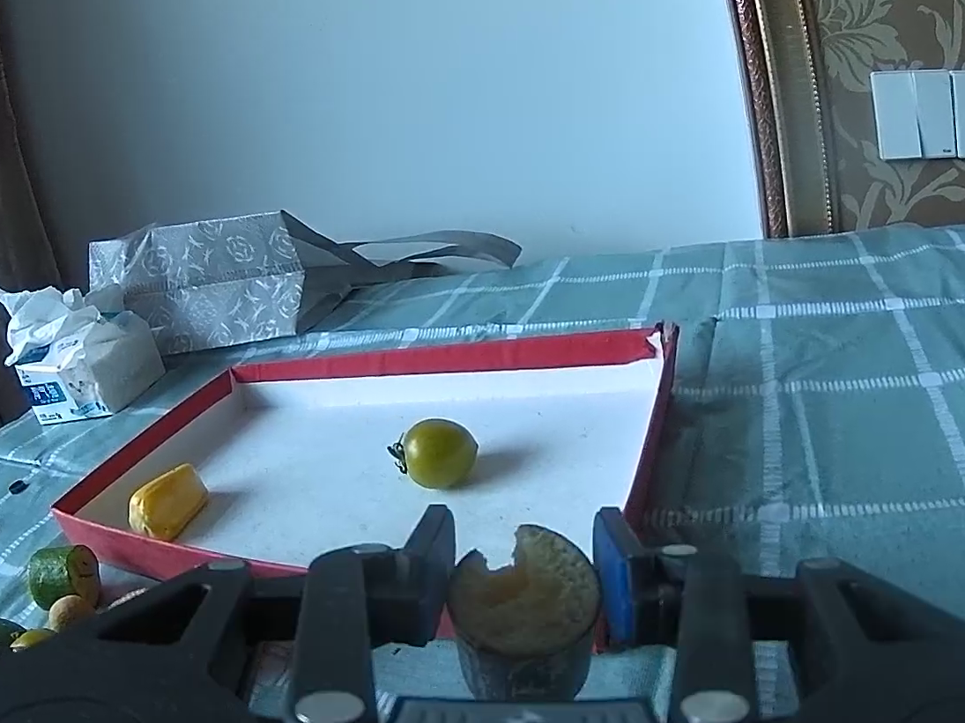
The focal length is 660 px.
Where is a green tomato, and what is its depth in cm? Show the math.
Position in the image: (435, 453)
Edge pixels: (410, 479), (464, 427)
Apparent size = sqrt((464 - 410)^2 + (479 - 427)^2) = 75 px
Physical size: about 3.5 cm
Depth = focal length * physical size / apparent size = 660 * 3.5 / 75 = 30.8 cm
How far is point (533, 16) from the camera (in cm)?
69.0
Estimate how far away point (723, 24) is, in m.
0.634
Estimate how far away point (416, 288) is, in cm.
65.3
